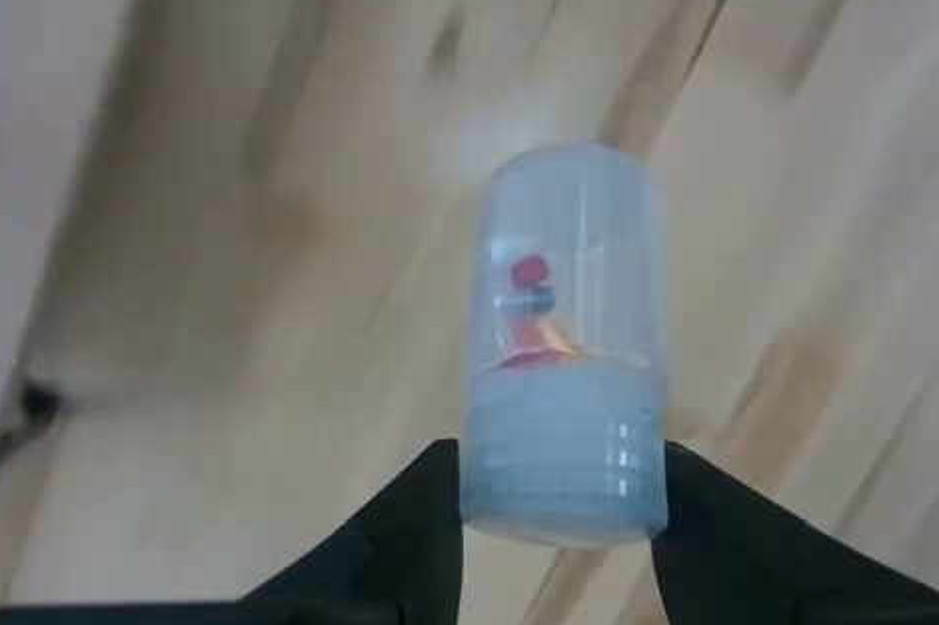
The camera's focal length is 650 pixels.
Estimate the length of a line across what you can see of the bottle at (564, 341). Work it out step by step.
Real size ≈ 6.0 cm
Edge pixels: (564, 146), (564, 544)
Size in the image = 544 − 146 = 398 px
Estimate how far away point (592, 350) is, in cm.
8.8
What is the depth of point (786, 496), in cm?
31.2
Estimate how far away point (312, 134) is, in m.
0.22
